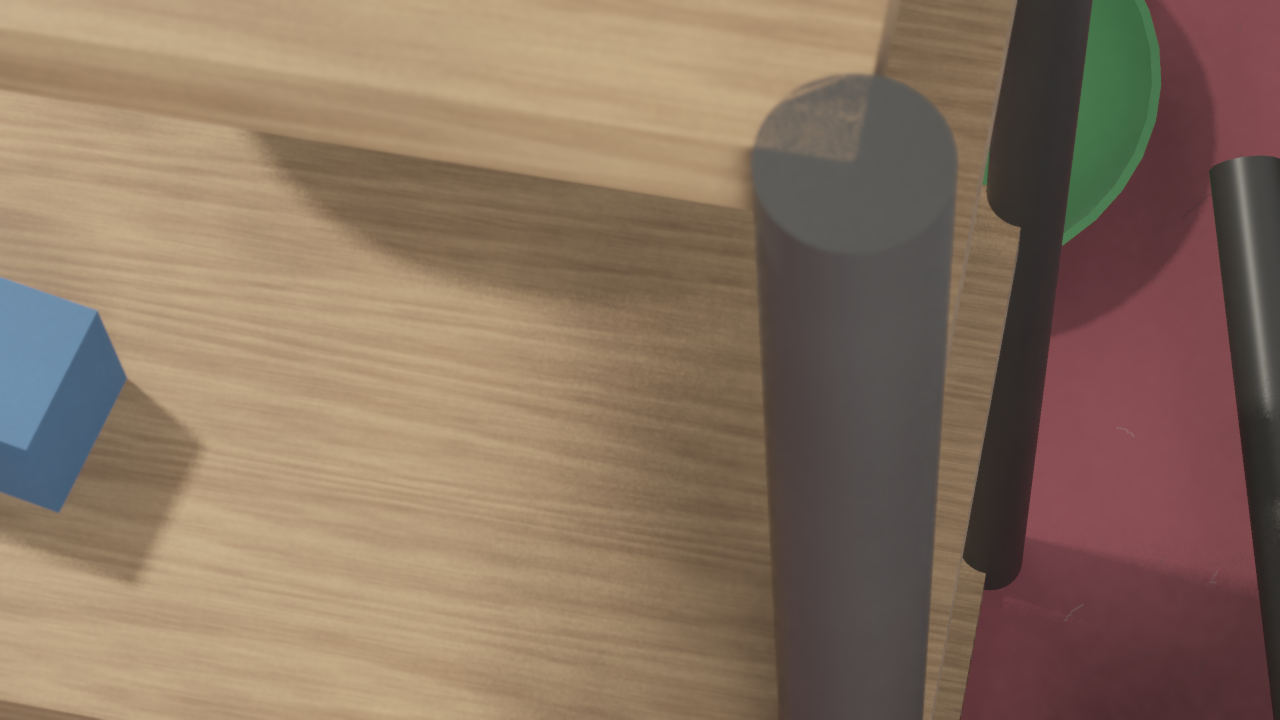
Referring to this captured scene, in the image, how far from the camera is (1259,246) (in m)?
0.98

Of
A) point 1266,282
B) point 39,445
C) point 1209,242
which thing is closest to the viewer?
point 39,445

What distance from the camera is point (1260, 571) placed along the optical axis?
960 millimetres

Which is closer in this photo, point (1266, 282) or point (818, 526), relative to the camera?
point (818, 526)

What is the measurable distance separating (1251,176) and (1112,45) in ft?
0.55

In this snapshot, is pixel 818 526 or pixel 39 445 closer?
pixel 818 526

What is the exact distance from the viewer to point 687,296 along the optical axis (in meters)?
0.60

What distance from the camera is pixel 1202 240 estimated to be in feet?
3.73

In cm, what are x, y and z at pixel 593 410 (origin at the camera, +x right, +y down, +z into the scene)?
(-0.8, 0.9, 59.1)

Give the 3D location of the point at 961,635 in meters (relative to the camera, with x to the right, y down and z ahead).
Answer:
(0.100, 0.086, 1.065)

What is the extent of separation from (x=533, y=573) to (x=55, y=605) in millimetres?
82

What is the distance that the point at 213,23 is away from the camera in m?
0.35

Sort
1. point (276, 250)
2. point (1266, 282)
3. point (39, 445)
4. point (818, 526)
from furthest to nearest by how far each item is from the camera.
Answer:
point (1266, 282) → point (276, 250) → point (39, 445) → point (818, 526)

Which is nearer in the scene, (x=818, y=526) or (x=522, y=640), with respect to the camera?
(x=818, y=526)

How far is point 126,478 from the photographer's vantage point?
23.23 inches

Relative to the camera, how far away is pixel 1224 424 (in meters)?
1.11

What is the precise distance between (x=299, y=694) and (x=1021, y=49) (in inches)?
11.45

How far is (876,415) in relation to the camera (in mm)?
375

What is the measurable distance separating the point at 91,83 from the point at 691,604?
0.23m

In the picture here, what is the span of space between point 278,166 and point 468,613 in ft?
0.31

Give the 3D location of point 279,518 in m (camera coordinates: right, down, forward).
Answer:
(-0.062, 0.027, 0.585)

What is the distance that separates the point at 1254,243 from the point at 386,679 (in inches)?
18.47

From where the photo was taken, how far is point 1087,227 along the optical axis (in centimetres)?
114.0
